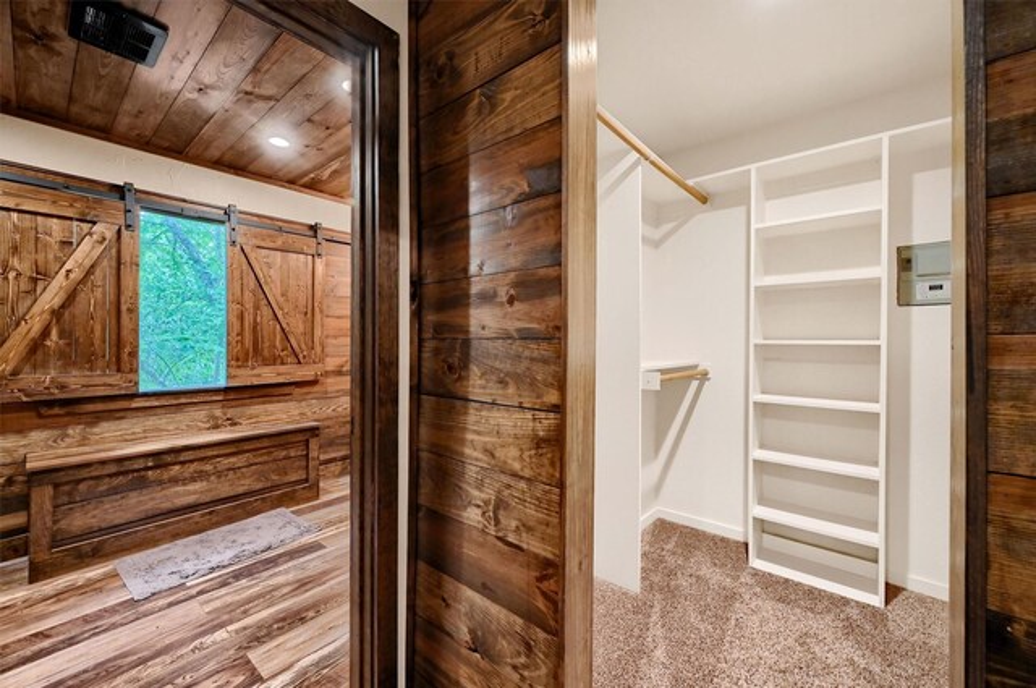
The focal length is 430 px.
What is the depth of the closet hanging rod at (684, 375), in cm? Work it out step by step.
Opposite edges: (660, 377), (709, 373)
Physical size ≈ 30.1 cm
Size in the image = sqrt((709 - 660)^2 + (377 - 373)^2) = 49 px
Distance from the camera = focal length * physical size / size in the image = 430 * 30.1 / 49 = 264.1 cm
